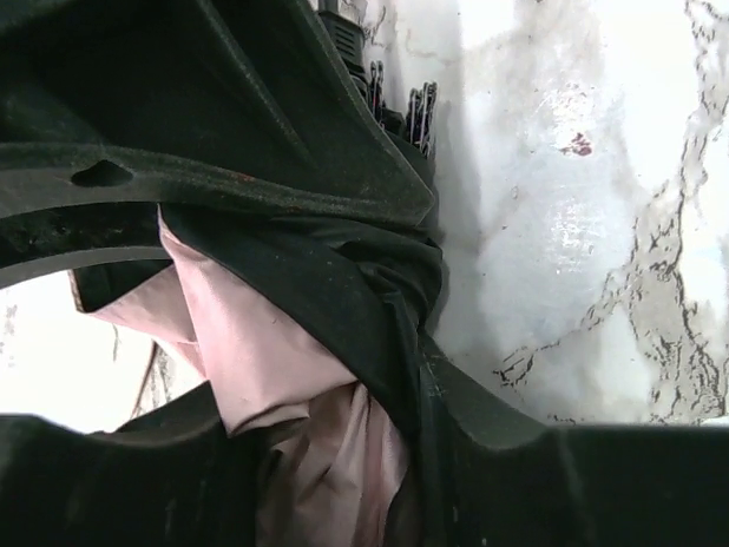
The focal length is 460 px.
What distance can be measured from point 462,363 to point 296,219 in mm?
74

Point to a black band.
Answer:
(345, 288)

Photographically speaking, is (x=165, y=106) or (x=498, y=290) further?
(x=498, y=290)

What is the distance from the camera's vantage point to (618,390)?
0.123m

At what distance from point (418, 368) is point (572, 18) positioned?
0.116m

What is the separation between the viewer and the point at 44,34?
0.075 m

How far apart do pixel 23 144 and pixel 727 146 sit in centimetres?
15.0

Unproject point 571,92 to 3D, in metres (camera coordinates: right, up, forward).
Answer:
(0.062, 0.054, 0.137)

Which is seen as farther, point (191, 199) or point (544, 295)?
point (544, 295)

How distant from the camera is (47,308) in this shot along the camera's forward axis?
307 mm

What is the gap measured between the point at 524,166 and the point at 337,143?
0.062 m

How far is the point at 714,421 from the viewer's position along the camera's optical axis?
0.364 ft

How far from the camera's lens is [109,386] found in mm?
260

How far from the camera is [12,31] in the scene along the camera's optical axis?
70mm

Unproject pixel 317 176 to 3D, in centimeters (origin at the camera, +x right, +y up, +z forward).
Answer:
(-1.1, 2.3, 11.1)

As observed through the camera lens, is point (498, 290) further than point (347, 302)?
Yes

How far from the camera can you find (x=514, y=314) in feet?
0.460

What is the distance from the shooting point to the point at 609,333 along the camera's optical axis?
126mm
